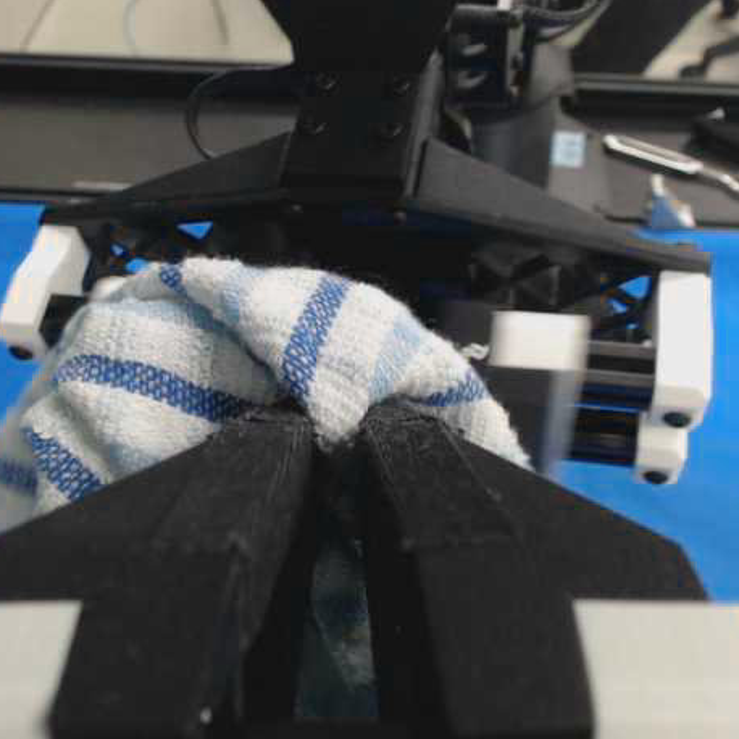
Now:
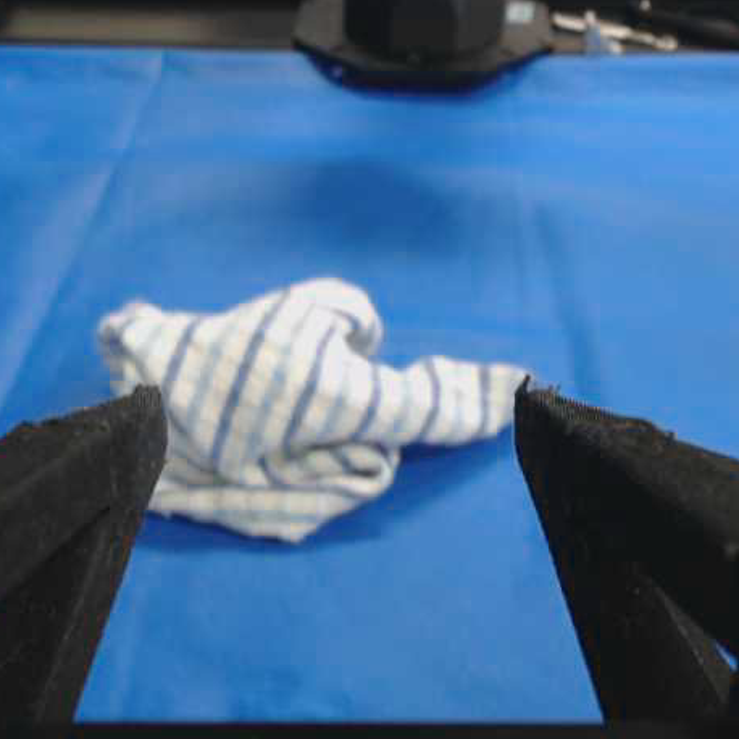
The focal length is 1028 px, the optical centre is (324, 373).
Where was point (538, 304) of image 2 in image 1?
hidden
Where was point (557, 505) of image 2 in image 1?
on the gripper
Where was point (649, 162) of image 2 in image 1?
[733, 425]
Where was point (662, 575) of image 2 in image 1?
on the gripper
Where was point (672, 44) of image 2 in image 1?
out of view
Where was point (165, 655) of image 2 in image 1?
out of view
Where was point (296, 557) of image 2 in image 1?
out of view
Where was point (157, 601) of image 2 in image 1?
out of view
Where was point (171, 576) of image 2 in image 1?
out of view
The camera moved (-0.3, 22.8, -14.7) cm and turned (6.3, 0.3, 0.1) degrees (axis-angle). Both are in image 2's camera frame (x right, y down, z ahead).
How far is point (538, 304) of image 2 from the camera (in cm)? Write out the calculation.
Match in image 1: hidden, so can't triangulate
Depth by eye ≈ 56.5 cm
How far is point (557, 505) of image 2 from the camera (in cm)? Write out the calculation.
Match in image 1: it moves with the camera, so can't triangulate
Depth by eye ≈ 14.6 cm
